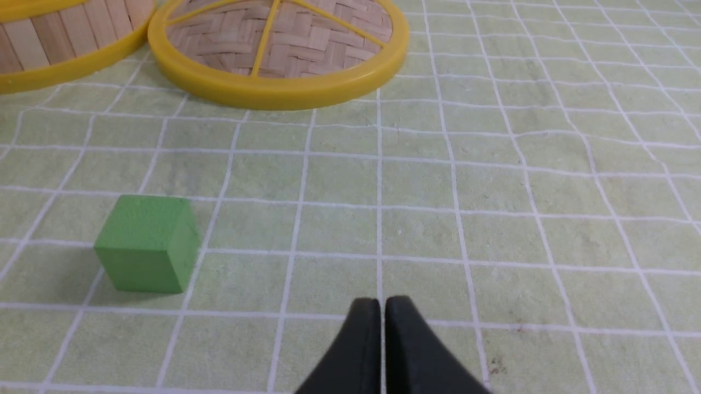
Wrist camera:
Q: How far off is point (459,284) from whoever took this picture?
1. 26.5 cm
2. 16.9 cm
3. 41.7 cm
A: 1.
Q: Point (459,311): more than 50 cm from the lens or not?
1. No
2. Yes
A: 1.
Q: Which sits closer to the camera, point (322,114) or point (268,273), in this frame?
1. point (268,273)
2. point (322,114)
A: 1.
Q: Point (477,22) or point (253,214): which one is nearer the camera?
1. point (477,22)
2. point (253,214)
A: 2.
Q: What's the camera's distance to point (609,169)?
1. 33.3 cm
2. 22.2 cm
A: 1.
